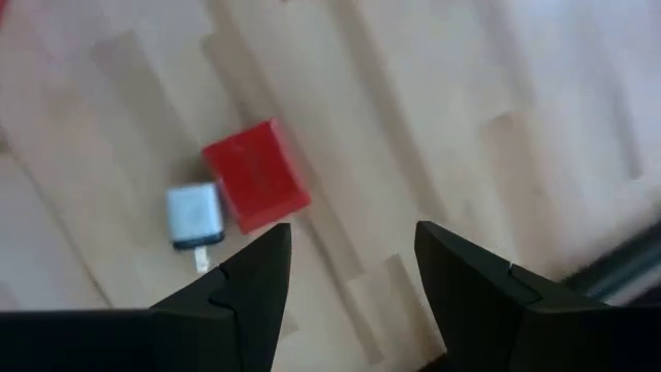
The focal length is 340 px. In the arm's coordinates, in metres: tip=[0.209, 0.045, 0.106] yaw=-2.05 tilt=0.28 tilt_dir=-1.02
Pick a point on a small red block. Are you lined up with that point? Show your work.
Small red block: pixel (254, 190)
Where the gripper would land: (318, 191)
Error right in the picture ≈ -0.040 m
Error up in the picture ≈ 0.005 m
Picture right, in the arm's axes = (cos(yaw), sin(yaw)) = (cos(-2.05), sin(-2.05)) = (-0.461, -0.887)
Picture up, in the arm's axes = (-sin(yaw), cos(yaw)) = (0.887, -0.461)
Move = error right × picture right + error up × picture up = -0.040 × (-0.461, -0.887) + 0.005 × (0.887, -0.461) = (0.023, 0.033) m
Goal = tip + move = (0.209, 0.045) + (0.023, 0.033) = (0.232, 0.078) m
Distance to move = √(0.023² + 0.033²) = 0.040 m
Lined up (within 0.02 m)? 0.040 ≥ 0.02, so no
